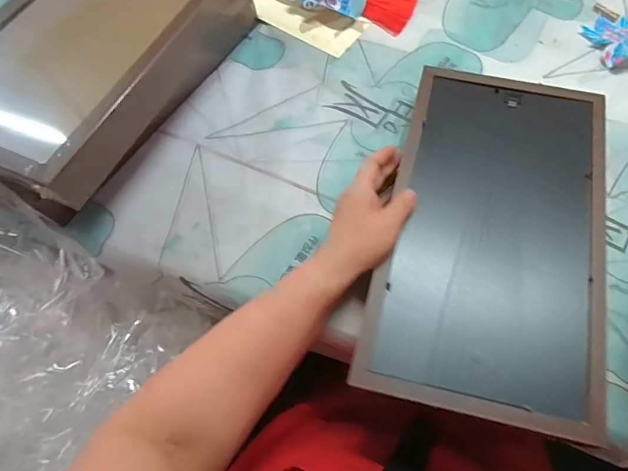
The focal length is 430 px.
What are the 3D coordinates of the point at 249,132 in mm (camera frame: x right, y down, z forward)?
(-72, -120, 516)

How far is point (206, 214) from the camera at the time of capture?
47.7 cm

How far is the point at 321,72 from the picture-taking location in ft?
1.771

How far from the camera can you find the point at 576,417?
307 mm

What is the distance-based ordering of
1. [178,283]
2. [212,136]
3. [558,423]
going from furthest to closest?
[212,136]
[178,283]
[558,423]

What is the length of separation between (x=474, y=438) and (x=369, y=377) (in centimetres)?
22.1

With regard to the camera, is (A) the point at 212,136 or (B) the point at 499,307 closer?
(B) the point at 499,307

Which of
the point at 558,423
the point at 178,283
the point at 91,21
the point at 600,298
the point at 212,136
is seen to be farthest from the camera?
the point at 91,21

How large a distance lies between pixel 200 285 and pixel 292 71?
28.5 cm

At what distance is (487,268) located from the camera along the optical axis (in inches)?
14.77

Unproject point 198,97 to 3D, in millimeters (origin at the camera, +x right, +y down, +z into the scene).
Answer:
(-136, -167, 544)

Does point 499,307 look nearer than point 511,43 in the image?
Yes

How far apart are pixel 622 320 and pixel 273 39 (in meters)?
0.519

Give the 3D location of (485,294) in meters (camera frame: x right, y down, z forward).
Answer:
(0.152, 0.052, 0.364)

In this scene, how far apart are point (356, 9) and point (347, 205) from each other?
0.339 meters

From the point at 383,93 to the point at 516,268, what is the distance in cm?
26.9

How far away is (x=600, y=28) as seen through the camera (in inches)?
20.65

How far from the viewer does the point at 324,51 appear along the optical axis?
1.824 feet

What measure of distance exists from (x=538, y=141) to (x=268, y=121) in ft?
0.995

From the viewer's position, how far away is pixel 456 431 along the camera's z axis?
1.576 feet

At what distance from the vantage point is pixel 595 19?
1.744 feet

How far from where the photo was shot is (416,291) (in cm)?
37.3
